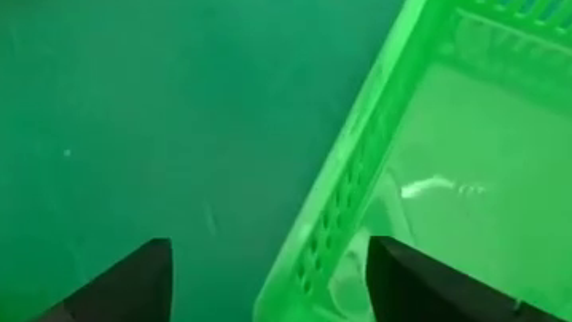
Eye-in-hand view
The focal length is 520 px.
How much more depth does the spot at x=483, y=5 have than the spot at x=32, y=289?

Just about 3.3 cm.

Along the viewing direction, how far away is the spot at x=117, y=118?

18.1 cm, roughly.

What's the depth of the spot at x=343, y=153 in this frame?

Close to 12.0 cm.

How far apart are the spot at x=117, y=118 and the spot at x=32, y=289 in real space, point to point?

Estimated: 6.5 cm.

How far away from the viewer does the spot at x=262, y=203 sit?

It's about 17.3 cm away.

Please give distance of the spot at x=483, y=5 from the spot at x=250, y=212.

About 11.1 cm apart.

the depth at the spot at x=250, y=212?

17.1 cm.

